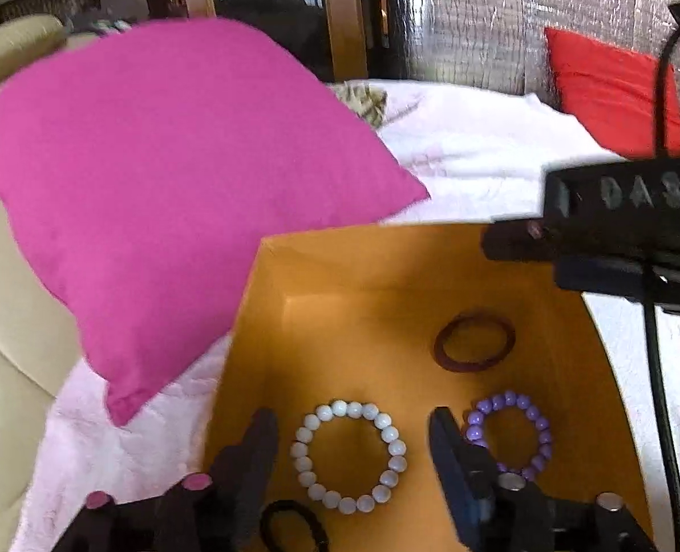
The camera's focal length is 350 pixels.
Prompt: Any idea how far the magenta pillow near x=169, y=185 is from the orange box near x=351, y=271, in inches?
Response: Close to 5.8 in.

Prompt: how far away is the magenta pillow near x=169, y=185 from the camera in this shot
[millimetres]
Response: 220 mm or so.

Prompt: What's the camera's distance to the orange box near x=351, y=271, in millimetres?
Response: 258 mm, roughly.

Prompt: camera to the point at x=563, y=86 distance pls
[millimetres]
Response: Roughly 617 mm from the viewpoint.

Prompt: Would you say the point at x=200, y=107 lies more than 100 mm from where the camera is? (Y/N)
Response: Y

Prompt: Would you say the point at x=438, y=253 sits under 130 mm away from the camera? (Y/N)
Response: N

